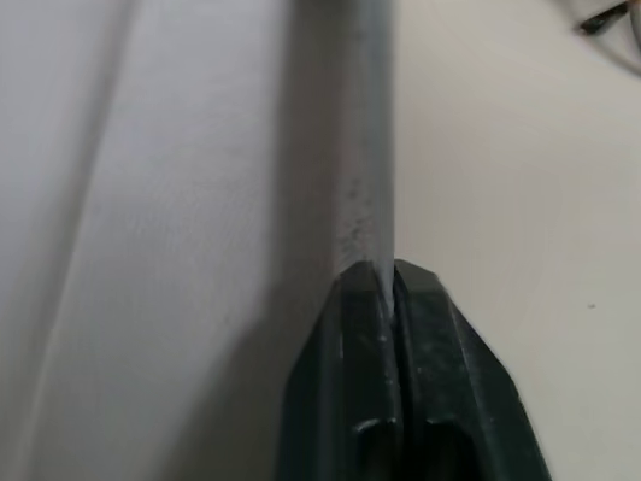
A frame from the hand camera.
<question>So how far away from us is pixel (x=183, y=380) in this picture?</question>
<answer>4 in</answer>
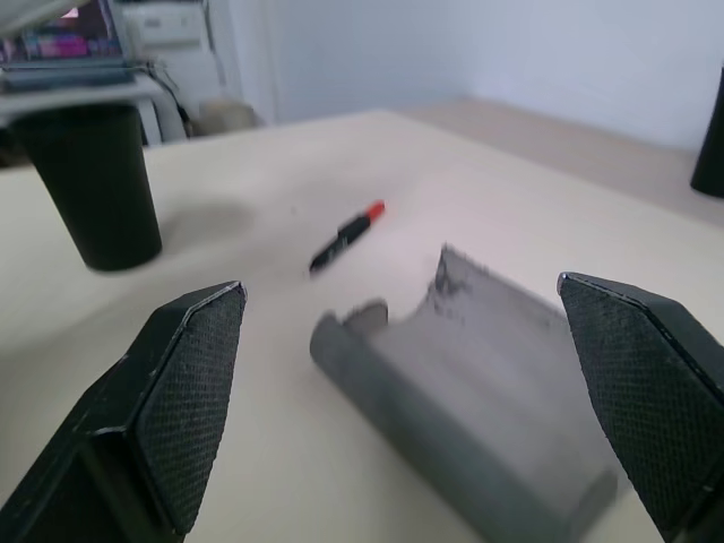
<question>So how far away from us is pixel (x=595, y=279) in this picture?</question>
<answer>4 in</answer>
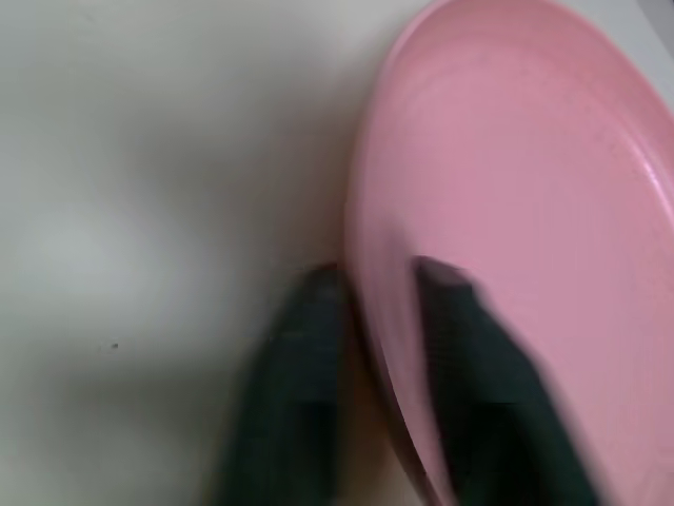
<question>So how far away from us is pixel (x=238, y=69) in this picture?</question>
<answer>4 in</answer>
